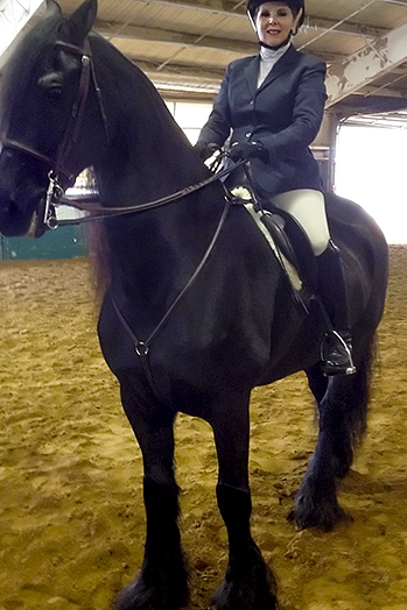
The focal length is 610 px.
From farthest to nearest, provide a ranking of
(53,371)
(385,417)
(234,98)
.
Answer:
(53,371) > (385,417) > (234,98)

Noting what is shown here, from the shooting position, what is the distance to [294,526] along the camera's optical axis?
2.74m

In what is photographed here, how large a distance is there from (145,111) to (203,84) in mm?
12078

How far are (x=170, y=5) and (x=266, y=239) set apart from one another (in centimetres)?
783

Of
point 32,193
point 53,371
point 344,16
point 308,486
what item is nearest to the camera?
point 32,193

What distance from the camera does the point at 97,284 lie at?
210cm

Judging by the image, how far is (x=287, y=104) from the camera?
228 cm

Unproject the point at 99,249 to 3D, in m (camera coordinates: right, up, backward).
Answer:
(-0.34, 0.18, -2.02)

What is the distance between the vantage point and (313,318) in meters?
2.48

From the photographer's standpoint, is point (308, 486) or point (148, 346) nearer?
point (148, 346)

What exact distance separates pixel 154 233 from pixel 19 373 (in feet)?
11.2

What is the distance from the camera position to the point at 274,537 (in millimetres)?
2651

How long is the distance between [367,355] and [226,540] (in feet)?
3.96

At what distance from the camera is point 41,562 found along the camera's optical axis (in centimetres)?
246

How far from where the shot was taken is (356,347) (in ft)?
9.78

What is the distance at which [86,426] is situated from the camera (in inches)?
152

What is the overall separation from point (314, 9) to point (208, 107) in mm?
5284

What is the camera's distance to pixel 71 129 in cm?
168

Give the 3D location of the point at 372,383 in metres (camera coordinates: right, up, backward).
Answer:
(0.90, -0.42, -3.24)

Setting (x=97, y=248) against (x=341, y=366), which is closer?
(x=97, y=248)

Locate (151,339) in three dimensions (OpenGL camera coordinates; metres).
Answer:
(-0.16, -0.11, -1.91)

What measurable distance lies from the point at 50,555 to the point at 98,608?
39 centimetres

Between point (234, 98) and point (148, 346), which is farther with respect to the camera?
point (234, 98)
